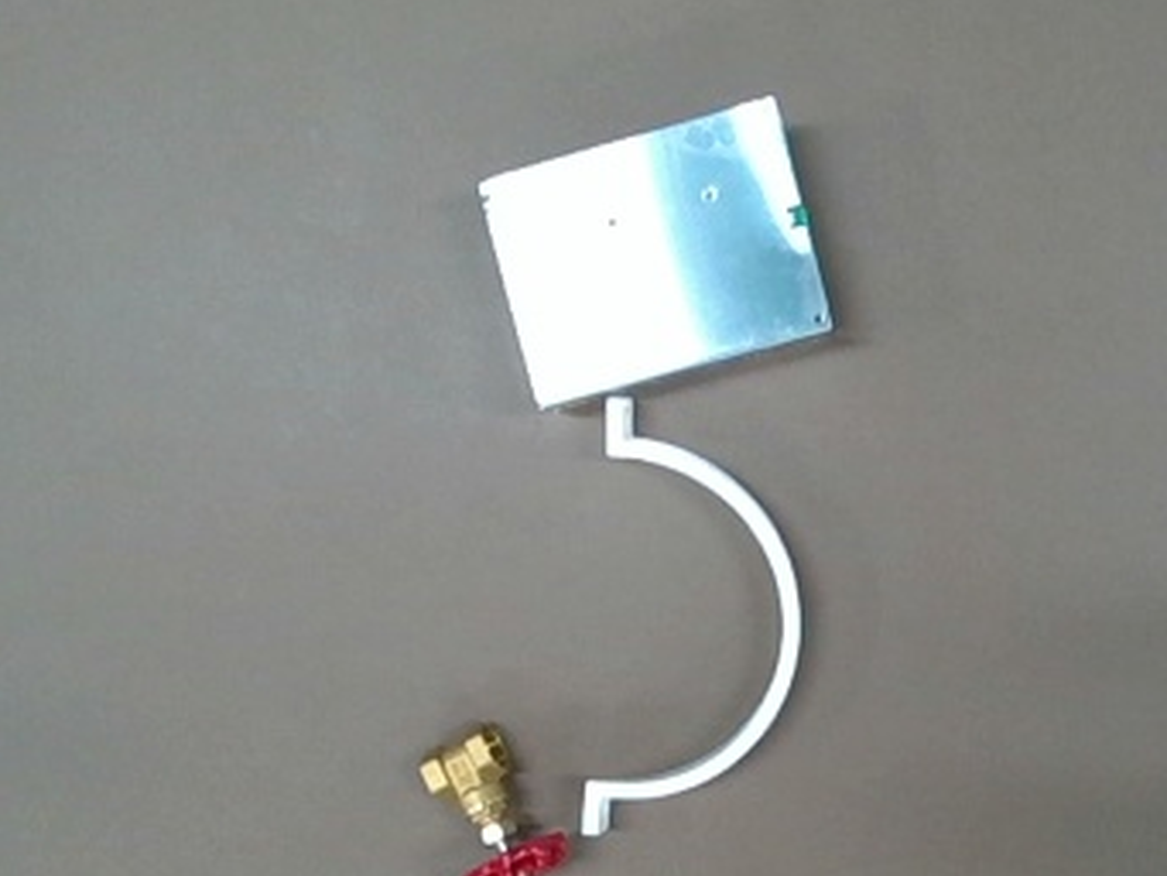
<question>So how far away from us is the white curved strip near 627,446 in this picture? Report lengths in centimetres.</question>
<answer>58.3 centimetres</answer>
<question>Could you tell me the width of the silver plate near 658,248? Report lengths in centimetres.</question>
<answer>13.1 centimetres</answer>
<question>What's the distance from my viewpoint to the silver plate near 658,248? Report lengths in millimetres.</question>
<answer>557 millimetres</answer>
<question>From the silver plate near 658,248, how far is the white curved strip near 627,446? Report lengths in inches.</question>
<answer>3.4 inches</answer>
